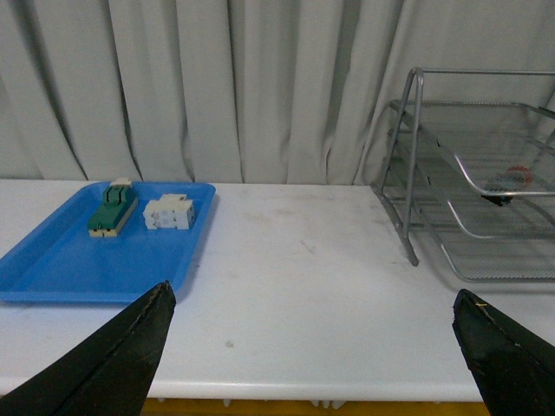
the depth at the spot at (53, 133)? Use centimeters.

67.7

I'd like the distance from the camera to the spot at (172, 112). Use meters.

0.647

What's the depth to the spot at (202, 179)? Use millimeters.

746

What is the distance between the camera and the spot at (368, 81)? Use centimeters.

61.5

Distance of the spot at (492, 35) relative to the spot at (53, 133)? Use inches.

32.4

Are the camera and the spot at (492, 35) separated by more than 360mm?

Yes

